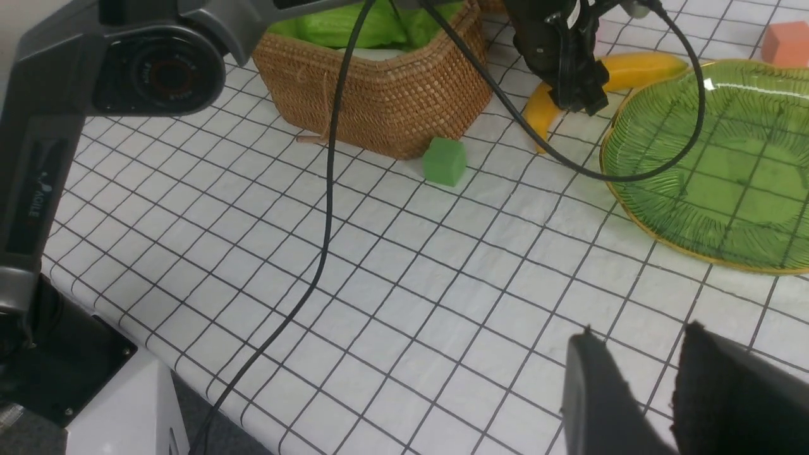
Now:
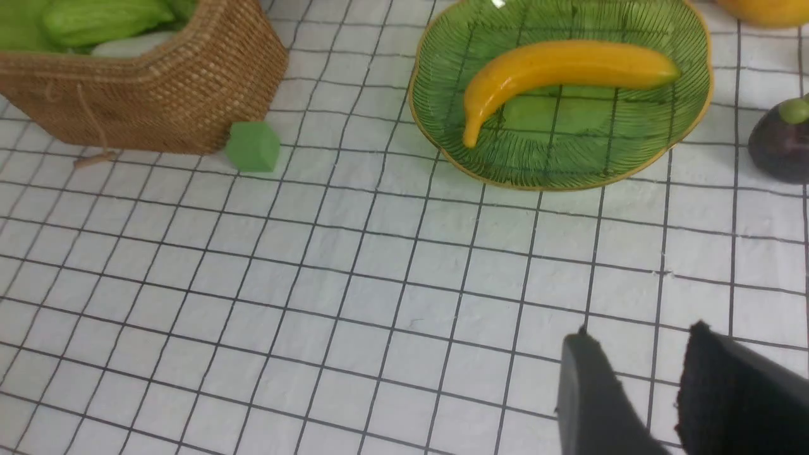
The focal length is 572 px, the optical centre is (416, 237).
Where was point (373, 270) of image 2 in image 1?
[525, 293]
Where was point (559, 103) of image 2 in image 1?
[745, 192]
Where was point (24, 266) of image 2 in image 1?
[230, 210]
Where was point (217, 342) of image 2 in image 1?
[372, 315]
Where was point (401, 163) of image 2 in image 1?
[574, 207]
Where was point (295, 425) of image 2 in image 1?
[423, 406]
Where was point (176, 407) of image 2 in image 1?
[324, 358]
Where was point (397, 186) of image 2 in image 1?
[565, 226]
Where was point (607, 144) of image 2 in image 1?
[788, 241]
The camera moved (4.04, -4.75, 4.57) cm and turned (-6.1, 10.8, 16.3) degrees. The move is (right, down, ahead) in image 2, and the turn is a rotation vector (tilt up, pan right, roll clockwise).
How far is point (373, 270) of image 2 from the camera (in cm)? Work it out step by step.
Match in image 1: (525, 293)
Lens distortion: small
Corrected for the turn = (525, 293) rotated by (6.1, -10.8, -16.3) degrees = (420, 215)
Shift in y = 215 - 270 = -55 px
Pixels from centre = 215 - 237 = -22 px
Depth = (focal length * move down - pixels from centre * move ahead) / shift = (572 * (-4.75) - (-22) * 4.57) / (-55) = (-2717 - (-100.54)) / (-55) = -2616.46 / (-55) = 47.6 cm
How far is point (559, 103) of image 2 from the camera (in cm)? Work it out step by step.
Match in image 1: (745, 192)
Lens distortion: small
Corrected for the turn = (745, 192) rotated by (6.1, -10.8, -16.3) degrees = (589, 66)
Shift in y = 66 - 103 = -37 px
Pixels from centre = 66 - 237 = -171 px
Depth = (focal length * move down - pixels from centre * move ahead) / shift = (572 * (-4.75) - (-171) * 4.57) / (-37) = (-2717 - (-781.47)) / (-37) = -1935.53 / (-37) = 52.3 cm
